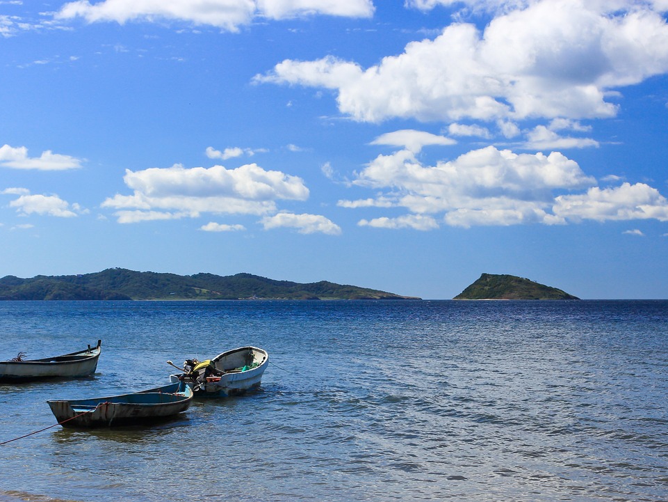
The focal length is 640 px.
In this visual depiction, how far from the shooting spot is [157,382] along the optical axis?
1337 inches

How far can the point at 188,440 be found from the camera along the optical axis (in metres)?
20.4

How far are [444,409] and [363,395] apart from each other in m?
4.68

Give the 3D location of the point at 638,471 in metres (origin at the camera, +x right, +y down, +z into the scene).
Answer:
(7.93, 5.75, 16.47)

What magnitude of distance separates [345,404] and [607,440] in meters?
10.4

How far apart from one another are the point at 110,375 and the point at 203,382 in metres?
11.7

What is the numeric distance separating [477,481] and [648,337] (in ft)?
182

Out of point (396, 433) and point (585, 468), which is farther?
point (396, 433)

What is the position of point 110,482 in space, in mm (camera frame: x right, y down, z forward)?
(-5429, 5628, 15689)

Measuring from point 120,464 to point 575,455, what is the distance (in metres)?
12.6

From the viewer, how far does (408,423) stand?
22.3 metres

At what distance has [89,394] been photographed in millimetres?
30286

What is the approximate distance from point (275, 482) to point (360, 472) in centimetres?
226

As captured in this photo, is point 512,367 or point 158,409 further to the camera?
point 512,367

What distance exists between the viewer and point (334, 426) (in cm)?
2216

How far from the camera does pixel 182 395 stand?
969 inches

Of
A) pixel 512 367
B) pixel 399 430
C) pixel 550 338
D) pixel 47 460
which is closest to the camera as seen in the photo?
pixel 47 460

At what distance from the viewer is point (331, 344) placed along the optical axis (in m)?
55.9

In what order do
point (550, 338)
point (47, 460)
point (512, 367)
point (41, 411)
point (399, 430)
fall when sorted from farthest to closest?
1. point (550, 338)
2. point (512, 367)
3. point (41, 411)
4. point (399, 430)
5. point (47, 460)

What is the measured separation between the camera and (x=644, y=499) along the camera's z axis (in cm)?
1430

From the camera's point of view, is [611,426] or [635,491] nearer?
[635,491]

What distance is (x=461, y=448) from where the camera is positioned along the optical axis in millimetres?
18703

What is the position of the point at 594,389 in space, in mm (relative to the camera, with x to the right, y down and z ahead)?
(12199, 6486, 29645)
